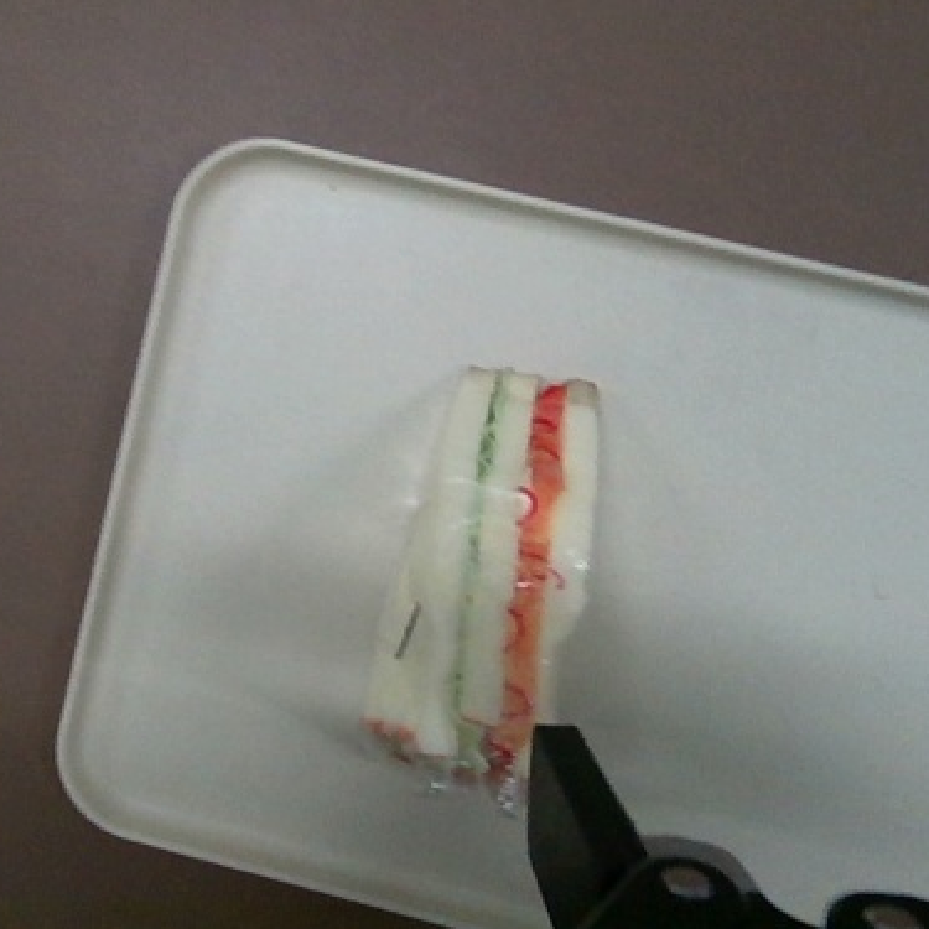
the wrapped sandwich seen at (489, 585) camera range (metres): 0.291
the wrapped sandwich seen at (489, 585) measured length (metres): 0.144
